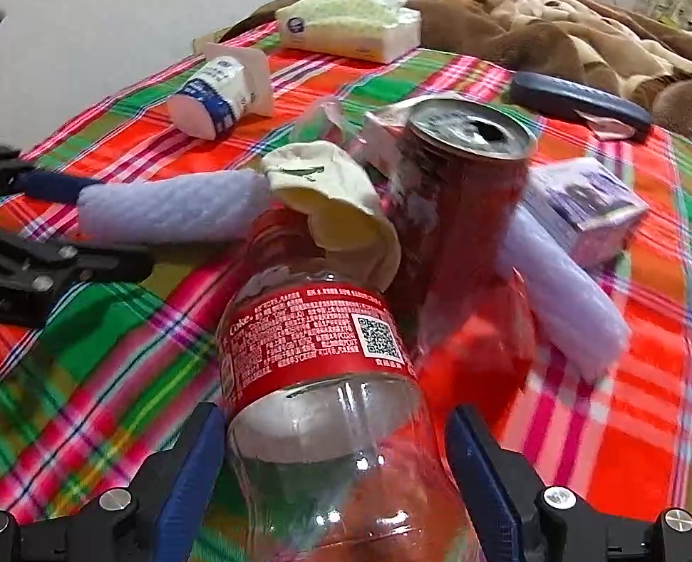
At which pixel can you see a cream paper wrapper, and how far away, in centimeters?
(333,201), 16.1 centimeters

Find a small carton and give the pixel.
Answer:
[591,209]

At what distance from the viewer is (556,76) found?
0.496 m

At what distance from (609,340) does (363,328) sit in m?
0.121

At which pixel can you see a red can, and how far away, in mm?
(455,209), 143 mm

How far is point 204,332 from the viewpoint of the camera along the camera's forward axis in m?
0.187

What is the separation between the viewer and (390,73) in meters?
0.394

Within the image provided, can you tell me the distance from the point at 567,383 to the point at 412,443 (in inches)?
4.42

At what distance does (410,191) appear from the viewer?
153 mm

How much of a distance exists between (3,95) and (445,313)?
112.9 centimetres

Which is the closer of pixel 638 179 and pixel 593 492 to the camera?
pixel 593 492

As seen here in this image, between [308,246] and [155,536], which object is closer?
[155,536]

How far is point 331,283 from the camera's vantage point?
0.122m

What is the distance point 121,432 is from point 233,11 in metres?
1.465

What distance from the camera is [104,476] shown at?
13.9 centimetres

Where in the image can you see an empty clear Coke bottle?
(341, 423)

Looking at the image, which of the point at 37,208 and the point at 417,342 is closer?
the point at 417,342

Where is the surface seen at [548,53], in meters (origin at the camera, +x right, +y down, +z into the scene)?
(0.281, -0.318, 0.502)

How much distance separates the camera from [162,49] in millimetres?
1087

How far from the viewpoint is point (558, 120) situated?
1.132 feet

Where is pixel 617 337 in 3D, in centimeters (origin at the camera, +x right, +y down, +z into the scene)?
(11.7, 2.3, 16.2)
